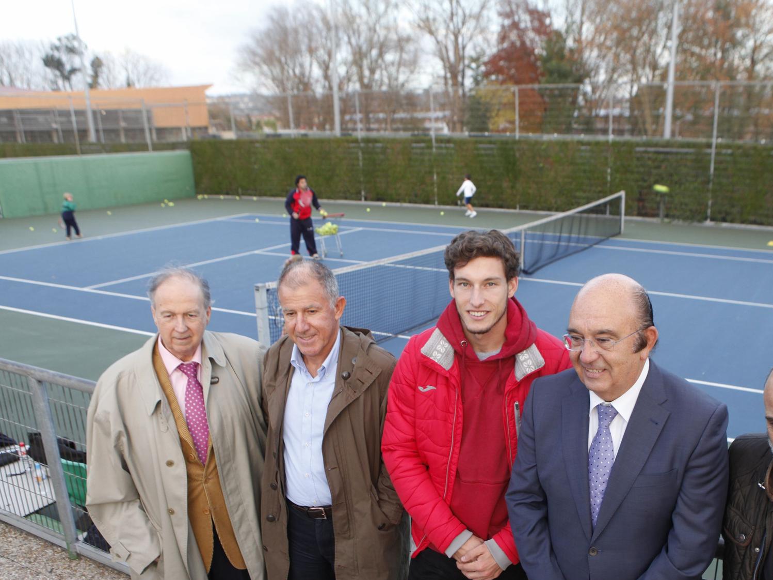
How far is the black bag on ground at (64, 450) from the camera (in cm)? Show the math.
Endpoints: (28, 452), (85, 452)
Physical size ≈ 36.7 cm
Apparent size = 85 - 28 = 57 px
Focal length ≈ 690 px
Depth = focal length × physical size / apparent size = 690 × 36.7 / 57 = 444.3 cm
